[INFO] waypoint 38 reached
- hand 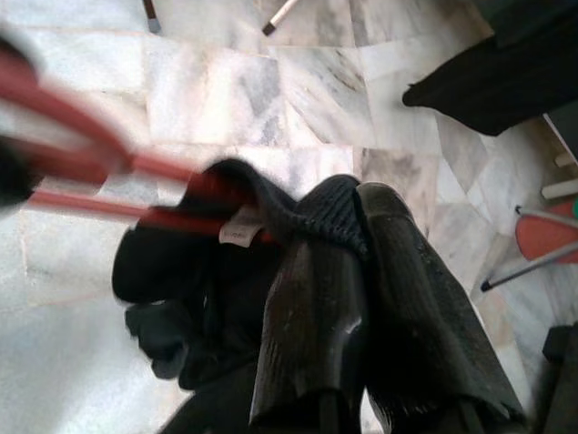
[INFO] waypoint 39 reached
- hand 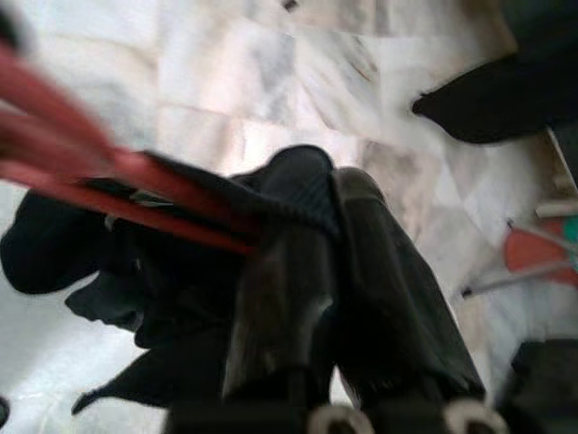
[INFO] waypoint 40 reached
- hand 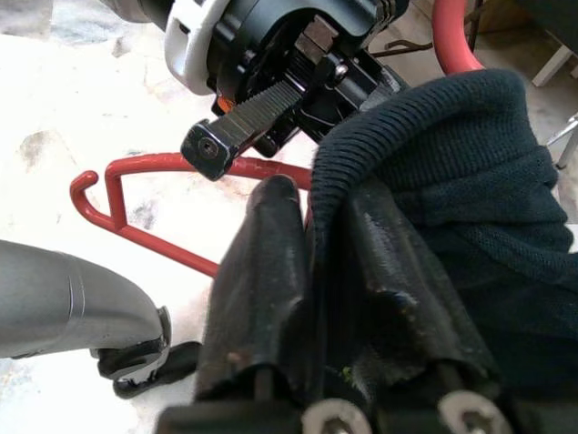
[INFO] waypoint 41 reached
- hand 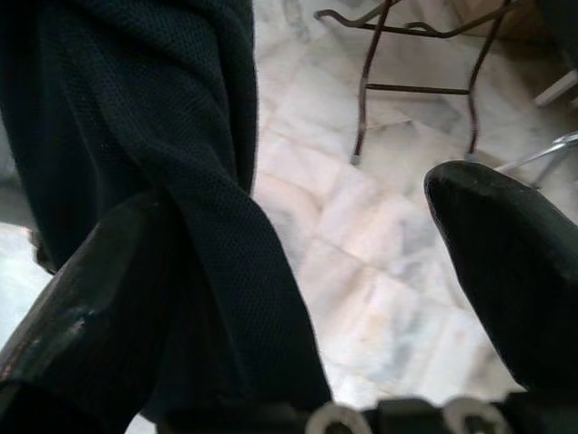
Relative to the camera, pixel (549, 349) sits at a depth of 6.1 cm.
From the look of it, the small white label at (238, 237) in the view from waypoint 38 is 13.1 cm from the camera.
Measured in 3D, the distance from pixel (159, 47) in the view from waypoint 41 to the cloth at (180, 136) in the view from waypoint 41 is 1.8 cm.
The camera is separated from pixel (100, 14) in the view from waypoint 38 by 81.9 cm.
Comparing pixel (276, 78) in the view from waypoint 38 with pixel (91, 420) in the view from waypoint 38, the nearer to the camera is pixel (91, 420) in the view from waypoint 38.
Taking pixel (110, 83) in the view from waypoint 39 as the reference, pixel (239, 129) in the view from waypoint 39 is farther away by 12.9 cm.
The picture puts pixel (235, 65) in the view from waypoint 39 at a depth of 89.9 cm.
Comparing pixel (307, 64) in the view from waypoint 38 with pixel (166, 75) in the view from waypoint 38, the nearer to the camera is pixel (166, 75) in the view from waypoint 38.
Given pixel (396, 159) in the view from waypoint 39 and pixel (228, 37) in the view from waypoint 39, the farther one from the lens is pixel (396, 159) in the view from waypoint 39.
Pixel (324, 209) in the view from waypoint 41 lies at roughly 102.3 cm from the camera.
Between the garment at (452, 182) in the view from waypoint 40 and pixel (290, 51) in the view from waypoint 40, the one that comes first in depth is the garment at (452, 182) in the view from waypoint 40.
